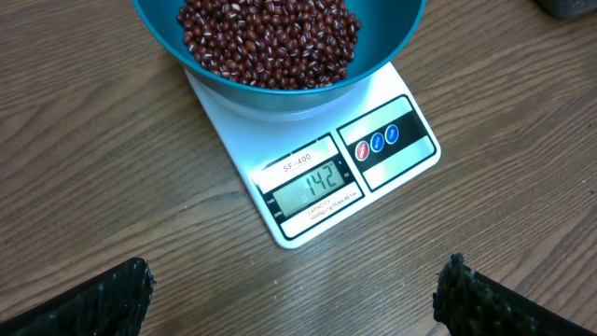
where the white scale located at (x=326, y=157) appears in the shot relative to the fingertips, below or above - above
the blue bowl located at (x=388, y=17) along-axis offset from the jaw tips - 158 mm
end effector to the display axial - 128 mm
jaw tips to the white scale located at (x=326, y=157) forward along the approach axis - 138 mm
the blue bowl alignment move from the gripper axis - right: 60 mm; up: 75 mm
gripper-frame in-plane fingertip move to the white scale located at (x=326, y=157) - right: 21 mm; down: 20 mm
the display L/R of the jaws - right
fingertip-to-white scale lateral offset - right: 21 mm
